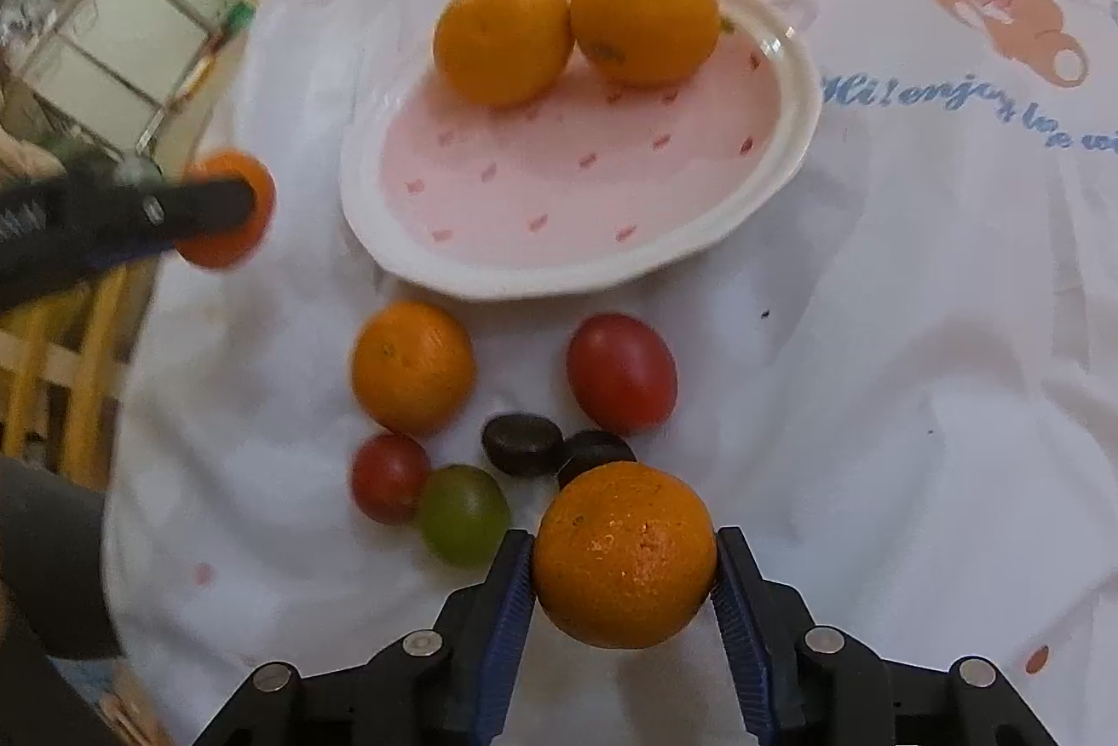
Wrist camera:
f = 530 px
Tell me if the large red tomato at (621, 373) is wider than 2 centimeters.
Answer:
yes
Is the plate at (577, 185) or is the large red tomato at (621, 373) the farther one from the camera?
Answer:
The plate is the more distant one.
